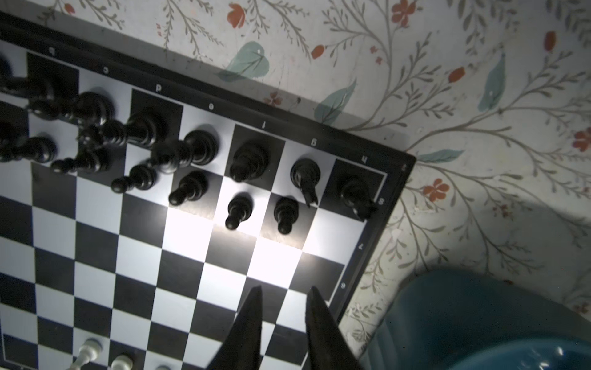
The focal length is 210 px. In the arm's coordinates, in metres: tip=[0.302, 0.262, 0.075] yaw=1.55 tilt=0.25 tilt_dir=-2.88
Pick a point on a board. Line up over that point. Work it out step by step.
Board: at (126, 270)
Going straight down, the gripper lands at: (287, 242)
Offset right in the image ~ -0.120 m
Offset up in the image ~ -0.027 m
Image right, in the arm's axes = (cos(yaw), sin(yaw)) = (cos(1.55), sin(1.55)) = (0.021, 1.000)
Image up, in the arm's axes = (-sin(yaw), cos(yaw)) = (-1.000, 0.021)
Move = offset right * image right + offset up * image up = -0.120 * (0.021, 1.000) + (-0.027) * (-1.000, 0.021) = (0.024, -0.121) m
Target = tip + move = (0.302, 0.262) + (0.024, -0.121) = (0.326, 0.141) m
Length of the move = sqrt(0.024**2 + (-0.121)**2) = 0.123 m
Lined up before moving (within 0.02 m)? 0.123 >= 0.02, so no
